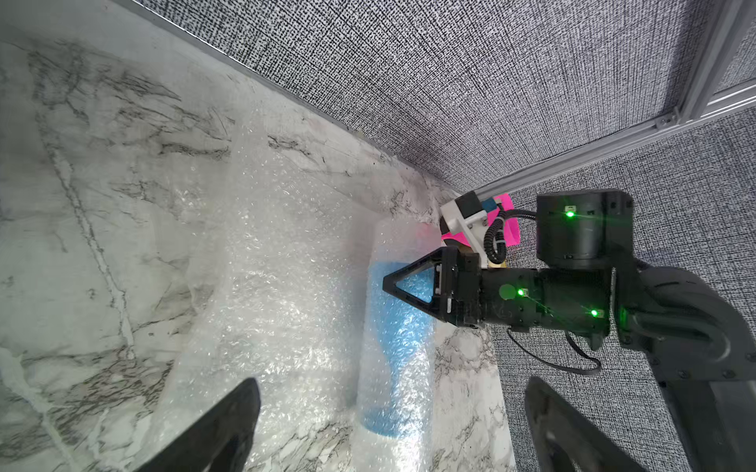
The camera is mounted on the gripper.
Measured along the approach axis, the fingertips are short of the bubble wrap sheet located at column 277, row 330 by 13.7 centimetres.
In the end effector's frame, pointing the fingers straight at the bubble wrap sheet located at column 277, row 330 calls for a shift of 11.1 centimetres left and 10.8 centimetres down.
